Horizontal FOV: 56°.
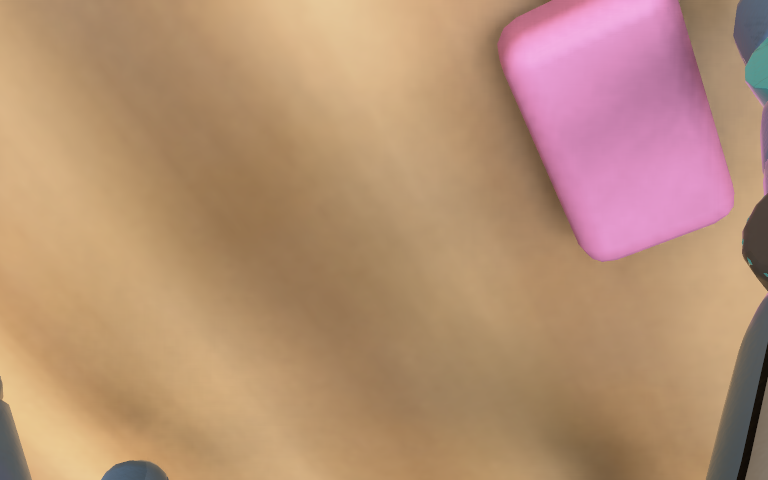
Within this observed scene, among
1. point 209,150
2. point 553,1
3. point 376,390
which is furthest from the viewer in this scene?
point 376,390

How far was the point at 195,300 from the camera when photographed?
15.3 centimetres

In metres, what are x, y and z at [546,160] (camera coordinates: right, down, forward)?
(0.026, -0.013, 0.117)

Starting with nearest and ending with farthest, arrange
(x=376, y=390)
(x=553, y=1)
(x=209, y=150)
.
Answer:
(x=553, y=1)
(x=209, y=150)
(x=376, y=390)

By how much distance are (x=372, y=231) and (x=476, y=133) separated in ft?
0.094

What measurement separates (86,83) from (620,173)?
0.094 metres

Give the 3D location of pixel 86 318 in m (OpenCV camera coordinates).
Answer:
(-0.065, 0.017, 0.156)

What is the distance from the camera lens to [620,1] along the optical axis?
10.3cm

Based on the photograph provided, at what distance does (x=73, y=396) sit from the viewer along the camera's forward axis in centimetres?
16.9

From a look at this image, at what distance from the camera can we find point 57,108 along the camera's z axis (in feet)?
0.430

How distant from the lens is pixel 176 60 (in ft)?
0.411

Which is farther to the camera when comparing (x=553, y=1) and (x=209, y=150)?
(x=209, y=150)

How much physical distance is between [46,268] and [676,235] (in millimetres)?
124

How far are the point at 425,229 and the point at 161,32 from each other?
2.37 inches

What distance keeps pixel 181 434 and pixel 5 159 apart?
0.251 feet

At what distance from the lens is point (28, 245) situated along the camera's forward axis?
0.482ft

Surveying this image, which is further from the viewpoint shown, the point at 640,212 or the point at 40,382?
the point at 40,382

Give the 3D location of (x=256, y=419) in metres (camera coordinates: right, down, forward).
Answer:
(-0.030, 0.043, 0.170)

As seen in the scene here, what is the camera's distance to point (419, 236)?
0.142 metres

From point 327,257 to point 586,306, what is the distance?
0.055 meters

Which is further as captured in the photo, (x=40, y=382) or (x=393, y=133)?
(x=40, y=382)

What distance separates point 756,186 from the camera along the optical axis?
0.439 feet

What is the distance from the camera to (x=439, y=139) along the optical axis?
131 millimetres
